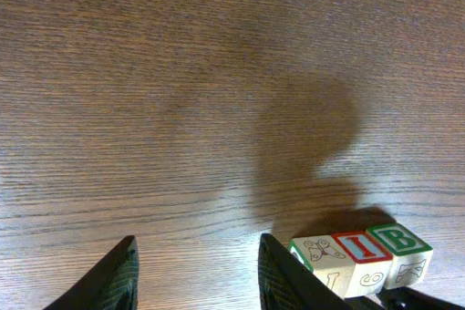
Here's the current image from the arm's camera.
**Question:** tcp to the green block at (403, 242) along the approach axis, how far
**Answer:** Approx. 0.084 m

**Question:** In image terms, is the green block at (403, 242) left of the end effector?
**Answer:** Nope

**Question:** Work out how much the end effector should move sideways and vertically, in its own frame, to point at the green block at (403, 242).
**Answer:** Right 0.142 m / down 0.078 m

